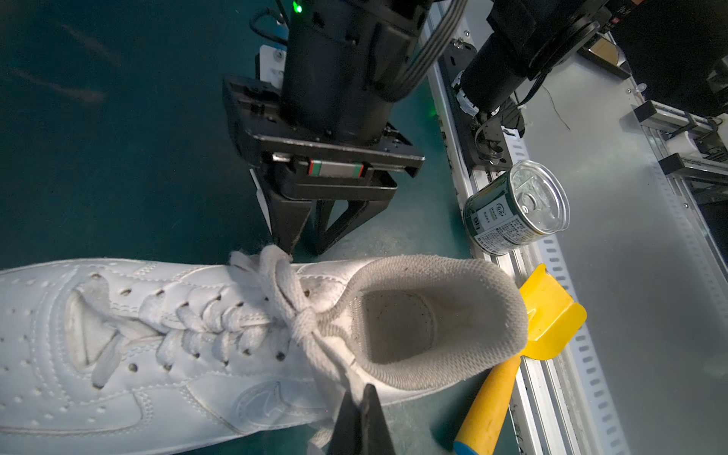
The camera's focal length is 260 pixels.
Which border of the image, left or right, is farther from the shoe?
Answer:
right
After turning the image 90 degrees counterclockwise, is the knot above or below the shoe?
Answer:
above
